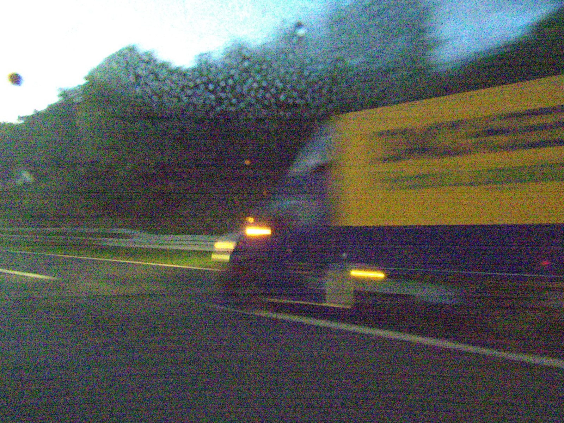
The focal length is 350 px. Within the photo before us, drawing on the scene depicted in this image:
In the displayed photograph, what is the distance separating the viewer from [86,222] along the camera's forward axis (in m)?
25.2

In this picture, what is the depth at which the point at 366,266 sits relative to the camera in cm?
472

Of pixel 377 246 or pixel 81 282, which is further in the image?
pixel 81 282

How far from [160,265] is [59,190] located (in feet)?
66.0

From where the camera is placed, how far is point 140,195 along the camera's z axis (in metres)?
22.2

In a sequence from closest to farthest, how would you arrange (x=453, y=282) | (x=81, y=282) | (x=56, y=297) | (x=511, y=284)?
(x=511, y=284) < (x=453, y=282) < (x=56, y=297) < (x=81, y=282)

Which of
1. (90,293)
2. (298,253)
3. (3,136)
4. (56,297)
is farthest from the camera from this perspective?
(3,136)

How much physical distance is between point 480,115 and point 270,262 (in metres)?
3.44

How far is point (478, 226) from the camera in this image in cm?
410

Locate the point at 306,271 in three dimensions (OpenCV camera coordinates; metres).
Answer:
(0.37, 0.87, 5.20)

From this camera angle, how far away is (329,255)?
4.97m

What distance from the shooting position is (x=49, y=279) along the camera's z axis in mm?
8891

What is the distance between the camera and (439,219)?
14.1 feet

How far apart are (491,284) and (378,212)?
1649 millimetres

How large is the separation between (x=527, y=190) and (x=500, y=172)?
328 mm

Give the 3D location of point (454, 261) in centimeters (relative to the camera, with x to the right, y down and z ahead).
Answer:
(207, 58, 418)

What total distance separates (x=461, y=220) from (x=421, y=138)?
1.09 m

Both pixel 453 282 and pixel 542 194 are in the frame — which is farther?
pixel 453 282

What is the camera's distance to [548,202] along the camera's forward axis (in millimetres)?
3786

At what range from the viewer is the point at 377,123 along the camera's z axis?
15.4 ft

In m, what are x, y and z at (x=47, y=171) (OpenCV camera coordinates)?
(-20.93, -3.37, 30.56)

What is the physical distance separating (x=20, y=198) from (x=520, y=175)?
1399 inches

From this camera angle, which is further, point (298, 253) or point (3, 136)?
point (3, 136)
